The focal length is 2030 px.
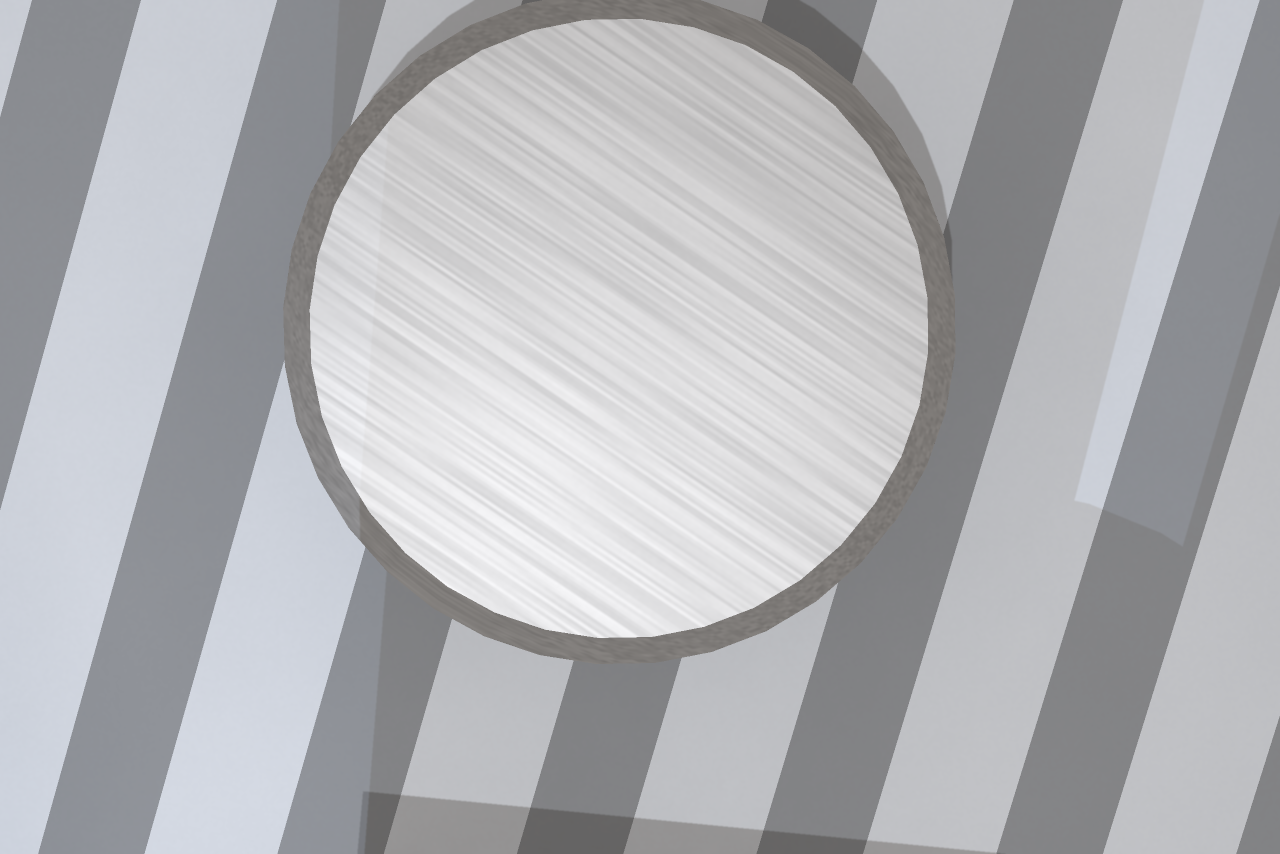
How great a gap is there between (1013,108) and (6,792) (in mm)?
173

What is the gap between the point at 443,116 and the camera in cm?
25.0

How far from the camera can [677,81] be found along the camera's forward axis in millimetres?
250

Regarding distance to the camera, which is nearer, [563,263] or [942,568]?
[563,263]

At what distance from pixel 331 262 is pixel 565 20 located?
0.042 m

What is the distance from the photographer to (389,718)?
0.290 m

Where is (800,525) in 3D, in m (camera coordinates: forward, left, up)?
(0.253, -0.020, -0.012)

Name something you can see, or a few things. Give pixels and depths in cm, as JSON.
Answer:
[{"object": "can", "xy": [619, 328], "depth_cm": 25.1}]

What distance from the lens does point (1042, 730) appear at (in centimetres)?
29.0

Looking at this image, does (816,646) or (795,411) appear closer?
(795,411)

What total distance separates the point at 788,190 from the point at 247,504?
3.64 inches

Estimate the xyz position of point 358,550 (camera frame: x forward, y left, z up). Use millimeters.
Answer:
(288, 40, -18)

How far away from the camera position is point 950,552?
0.945ft

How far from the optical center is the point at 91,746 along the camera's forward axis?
0.952ft

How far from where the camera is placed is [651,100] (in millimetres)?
250

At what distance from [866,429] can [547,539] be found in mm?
42

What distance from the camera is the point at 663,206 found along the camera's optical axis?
0.251 m
